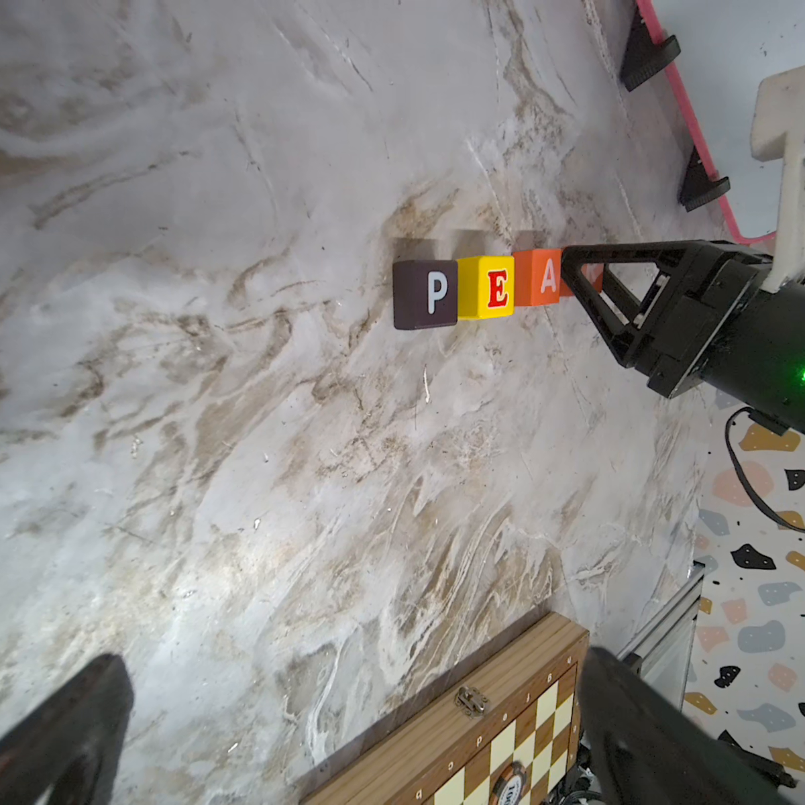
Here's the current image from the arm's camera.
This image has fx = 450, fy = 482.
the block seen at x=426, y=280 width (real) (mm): 32
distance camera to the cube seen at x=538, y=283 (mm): 261
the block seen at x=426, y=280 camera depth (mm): 209
